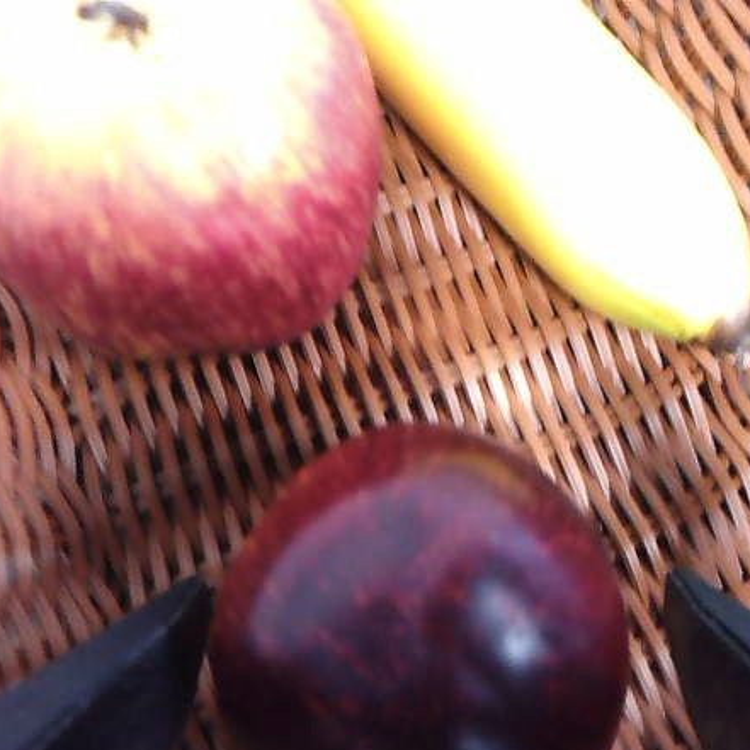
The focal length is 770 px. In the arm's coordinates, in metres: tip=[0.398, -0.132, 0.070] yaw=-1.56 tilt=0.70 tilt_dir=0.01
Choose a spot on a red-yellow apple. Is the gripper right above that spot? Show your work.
Red-yellow apple: at (147, 162)
Spot straight below the gripper: (446, 594)
Error right in the image ~ -0.041 m
Error up in the image ~ 0.053 m
Image right, in the arm's axes = (cos(yaw), sin(yaw)) = (cos(-1.56), sin(-1.56)) = (0.011, -1.000)
Image up, in the arm's axes = (-sin(yaw), cos(yaw)) = (1.000, 0.011)
Move = error right * image right + error up * image up = -0.041 * (0.011, -1.000) + 0.053 * (1.000, 0.011) = (0.053, 0.042) m
Goal = tip + move = (0.398, -0.132) + (0.053, 0.042) = (0.451, -0.090) m
Distance to move = sqrt(0.053**2 + 0.042**2) = 0.068 m
Lined up (within 0.02 m)? 0.068 >= 0.02, so no
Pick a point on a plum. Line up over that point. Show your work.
Plum: at (419, 621)
Spot straight below the gripper: (446, 594)
Error right in the image ~ -0.004 m
Error up in the image ~ -0.006 m
Image right, in the arm's axes = (cos(yaw), sin(yaw)) = (cos(-1.56), sin(-1.56)) = (0.011, -1.000)
Image up, in the arm's axes = (-sin(yaw), cos(yaw)) = (1.000, 0.011)
Move = error right * image right + error up * image up = -0.004 * (0.011, -1.000) + (-0.006) * (1.000, 0.011) = (-0.006, 0.004) m
Goal = tip + move = (0.398, -0.132) + (-0.006, 0.004) = (0.392, -0.128) m
Distance to move = sqrt((-0.006)**2 + 0.004**2) = 0.007 m
Lined up before the move (within 0.02 m)? 0.007 < 0.02, so yes
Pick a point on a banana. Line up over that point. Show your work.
Banana: at (563, 153)
Spot straight below the gripper: (446, 594)
Error right in the image ~ 0.021 m
Error up in the image ~ 0.076 m
Image right, in the arm's axes = (cos(yaw), sin(yaw)) = (cos(-1.56), sin(-1.56)) = (0.011, -1.000)
Image up, in the arm's axes = (-sin(yaw), cos(yaw)) = (1.000, 0.011)
Move = error right * image right + error up * image up = 0.021 * (0.011, -1.000) + 0.076 * (1.000, 0.011) = (0.076, -0.020) m
Goal = tip + move = (0.398, -0.132) + (0.076, -0.020) = (0.474, -0.152) m
Distance to move = sqrt(0.076**2 + (-0.020)**2) = 0.079 m
Lined up before the move (within 0.02 m)? 0.079 >= 0.02, so no
